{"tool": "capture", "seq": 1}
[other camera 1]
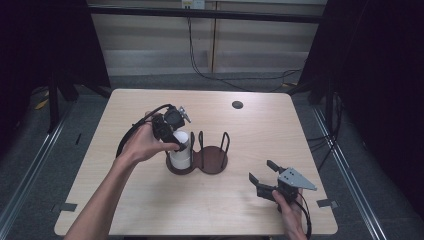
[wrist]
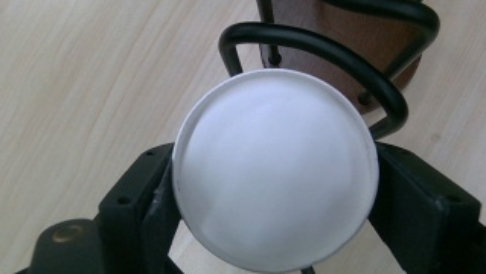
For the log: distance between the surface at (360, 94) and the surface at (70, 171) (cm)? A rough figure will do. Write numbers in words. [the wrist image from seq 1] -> Twenty-one centimetres
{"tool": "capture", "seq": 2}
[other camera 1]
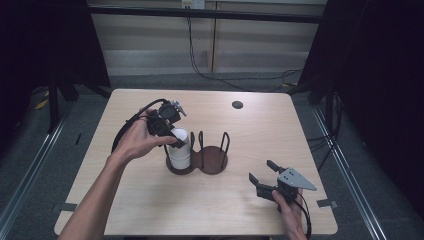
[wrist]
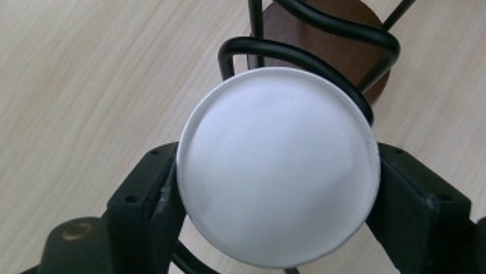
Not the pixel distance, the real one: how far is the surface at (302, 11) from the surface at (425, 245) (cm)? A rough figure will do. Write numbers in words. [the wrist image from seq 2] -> Nine centimetres
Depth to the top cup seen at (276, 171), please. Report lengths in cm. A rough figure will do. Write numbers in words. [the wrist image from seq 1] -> Eight centimetres
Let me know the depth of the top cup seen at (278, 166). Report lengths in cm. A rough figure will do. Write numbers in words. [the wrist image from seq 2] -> Eight centimetres
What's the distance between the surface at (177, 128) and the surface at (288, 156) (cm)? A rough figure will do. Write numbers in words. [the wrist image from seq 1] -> Sixteen centimetres
